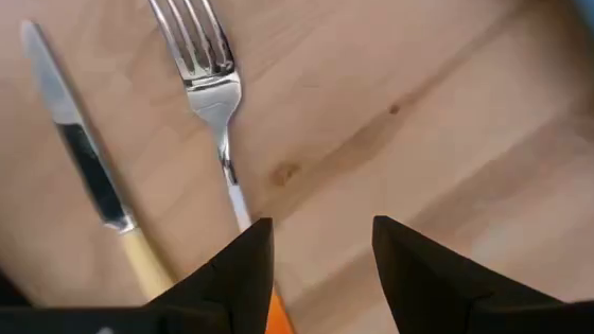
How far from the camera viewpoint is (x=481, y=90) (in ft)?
0.527

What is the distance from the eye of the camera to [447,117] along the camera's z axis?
0.539 feet

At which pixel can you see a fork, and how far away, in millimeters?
(211, 80), 164 millimeters

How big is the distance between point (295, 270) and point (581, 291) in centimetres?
15.0

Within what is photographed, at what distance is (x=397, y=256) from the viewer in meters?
0.087

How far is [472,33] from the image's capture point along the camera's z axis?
6.10 inches

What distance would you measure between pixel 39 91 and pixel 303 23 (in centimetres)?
13.7

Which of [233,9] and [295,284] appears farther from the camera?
[295,284]

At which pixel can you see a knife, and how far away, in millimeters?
(81, 156), 176 millimeters

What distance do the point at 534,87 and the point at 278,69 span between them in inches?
4.64

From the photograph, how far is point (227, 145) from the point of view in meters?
0.172

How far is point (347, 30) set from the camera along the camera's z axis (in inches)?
6.18

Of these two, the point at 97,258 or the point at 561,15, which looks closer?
the point at 561,15

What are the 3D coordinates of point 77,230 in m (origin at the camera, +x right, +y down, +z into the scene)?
(-0.122, 0.035, 0.186)

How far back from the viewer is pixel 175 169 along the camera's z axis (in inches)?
6.92

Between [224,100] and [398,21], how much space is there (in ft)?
0.289

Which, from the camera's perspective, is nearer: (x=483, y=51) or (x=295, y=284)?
(x=483, y=51)

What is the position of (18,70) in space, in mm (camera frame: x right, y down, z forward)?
(-140, -49, 168)

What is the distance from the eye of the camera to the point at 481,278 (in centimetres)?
6.6
